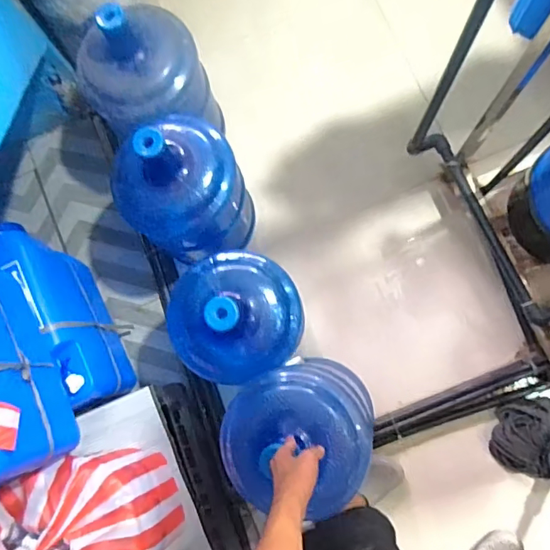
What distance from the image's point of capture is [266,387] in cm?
88.4

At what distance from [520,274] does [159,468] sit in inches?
36.42

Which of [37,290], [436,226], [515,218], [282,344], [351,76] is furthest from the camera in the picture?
[351,76]

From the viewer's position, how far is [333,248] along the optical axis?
52.62 inches

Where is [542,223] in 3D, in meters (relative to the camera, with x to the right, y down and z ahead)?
(0.559, -0.106, 1.052)

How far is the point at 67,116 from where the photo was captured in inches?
53.50

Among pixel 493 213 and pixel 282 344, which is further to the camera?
pixel 493 213

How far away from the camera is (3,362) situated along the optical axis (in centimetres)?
78.4

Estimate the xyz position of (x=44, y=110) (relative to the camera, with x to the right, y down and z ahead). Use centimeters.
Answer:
(-61.4, -43.6, 132.4)

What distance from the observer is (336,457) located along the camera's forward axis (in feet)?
2.61

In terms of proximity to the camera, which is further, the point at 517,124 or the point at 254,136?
the point at 254,136

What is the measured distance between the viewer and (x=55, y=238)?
1.33 meters

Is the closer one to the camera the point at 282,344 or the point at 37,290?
the point at 282,344

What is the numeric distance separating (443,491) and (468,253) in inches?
23.20

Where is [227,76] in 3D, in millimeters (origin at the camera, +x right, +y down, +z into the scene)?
(-135, -559, 1427)

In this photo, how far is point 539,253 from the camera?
1.12m

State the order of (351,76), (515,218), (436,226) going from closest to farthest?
1. (515,218)
2. (436,226)
3. (351,76)

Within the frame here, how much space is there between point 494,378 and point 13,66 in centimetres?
121.6

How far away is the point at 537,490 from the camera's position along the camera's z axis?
113.3 centimetres

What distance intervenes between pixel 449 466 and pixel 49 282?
40.35 inches

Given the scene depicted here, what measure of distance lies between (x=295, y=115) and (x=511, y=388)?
0.91m

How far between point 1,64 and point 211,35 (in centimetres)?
73.9

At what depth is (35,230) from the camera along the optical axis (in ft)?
4.43
